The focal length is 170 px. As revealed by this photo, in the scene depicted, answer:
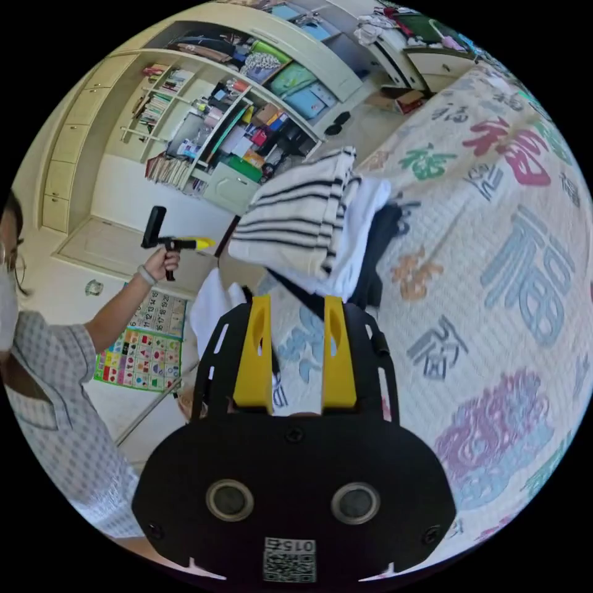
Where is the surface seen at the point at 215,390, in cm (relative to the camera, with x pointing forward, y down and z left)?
(6.2, 3.7, 3.4)

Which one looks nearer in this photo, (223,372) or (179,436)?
(179,436)

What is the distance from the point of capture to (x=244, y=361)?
74mm

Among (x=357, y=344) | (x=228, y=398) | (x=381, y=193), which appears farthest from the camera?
(x=381, y=193)

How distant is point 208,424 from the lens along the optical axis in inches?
1.77

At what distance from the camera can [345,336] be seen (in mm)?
84

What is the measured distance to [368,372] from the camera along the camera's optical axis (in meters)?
0.068

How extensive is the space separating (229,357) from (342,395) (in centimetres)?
5.2

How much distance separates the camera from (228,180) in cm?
134.9

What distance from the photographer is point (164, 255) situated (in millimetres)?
372

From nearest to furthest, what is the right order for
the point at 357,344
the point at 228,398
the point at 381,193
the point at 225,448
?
the point at 225,448 → the point at 228,398 → the point at 357,344 → the point at 381,193

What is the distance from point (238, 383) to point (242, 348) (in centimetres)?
1.9

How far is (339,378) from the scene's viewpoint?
2.62 inches

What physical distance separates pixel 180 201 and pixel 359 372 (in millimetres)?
2497

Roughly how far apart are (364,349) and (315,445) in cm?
5.0

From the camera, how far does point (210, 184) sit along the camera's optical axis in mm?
1315

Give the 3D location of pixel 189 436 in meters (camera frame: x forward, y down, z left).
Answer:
(0.040, 0.044, 0.035)

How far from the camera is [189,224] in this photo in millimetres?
1926

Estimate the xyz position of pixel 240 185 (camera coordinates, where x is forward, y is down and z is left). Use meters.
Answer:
(1.432, -1.126, 0.551)

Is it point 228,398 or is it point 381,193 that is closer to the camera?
point 228,398

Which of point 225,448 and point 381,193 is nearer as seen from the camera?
point 225,448

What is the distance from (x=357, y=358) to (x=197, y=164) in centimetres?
192.2
